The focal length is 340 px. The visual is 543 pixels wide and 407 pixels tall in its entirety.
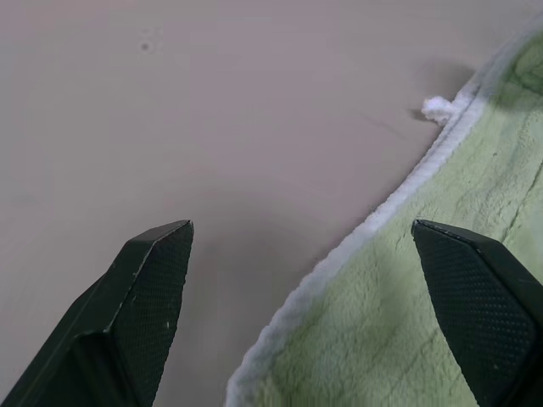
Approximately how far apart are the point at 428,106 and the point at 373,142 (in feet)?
0.134

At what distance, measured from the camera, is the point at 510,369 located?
0.201 ft

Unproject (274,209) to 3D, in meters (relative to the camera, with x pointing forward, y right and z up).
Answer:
(0.141, 0.001, -0.002)

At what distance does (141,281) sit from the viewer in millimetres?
66

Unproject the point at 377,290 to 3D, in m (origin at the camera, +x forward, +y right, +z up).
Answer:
(0.112, 0.036, -0.029)

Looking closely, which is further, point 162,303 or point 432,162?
point 432,162

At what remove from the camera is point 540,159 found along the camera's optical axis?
150 mm

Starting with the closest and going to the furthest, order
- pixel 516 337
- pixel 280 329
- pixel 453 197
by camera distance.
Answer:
1. pixel 516 337
2. pixel 280 329
3. pixel 453 197

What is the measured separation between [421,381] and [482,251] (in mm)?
48

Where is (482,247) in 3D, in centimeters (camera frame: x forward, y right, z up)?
(7.3, 4.6, -0.9)

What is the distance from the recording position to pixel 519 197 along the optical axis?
137mm

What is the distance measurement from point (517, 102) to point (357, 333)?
16.0cm

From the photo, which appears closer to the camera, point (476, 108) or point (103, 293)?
point (103, 293)

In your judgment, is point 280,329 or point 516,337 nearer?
point 516,337

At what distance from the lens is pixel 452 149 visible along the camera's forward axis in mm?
157

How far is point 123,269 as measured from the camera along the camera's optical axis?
0.218 ft

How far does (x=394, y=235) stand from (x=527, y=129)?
103 mm

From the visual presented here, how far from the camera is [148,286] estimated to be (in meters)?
0.069

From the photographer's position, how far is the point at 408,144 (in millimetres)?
170

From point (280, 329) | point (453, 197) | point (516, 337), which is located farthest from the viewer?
point (453, 197)

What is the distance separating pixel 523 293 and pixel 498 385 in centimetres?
1.9

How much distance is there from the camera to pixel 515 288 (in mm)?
62

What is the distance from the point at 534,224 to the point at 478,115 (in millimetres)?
68
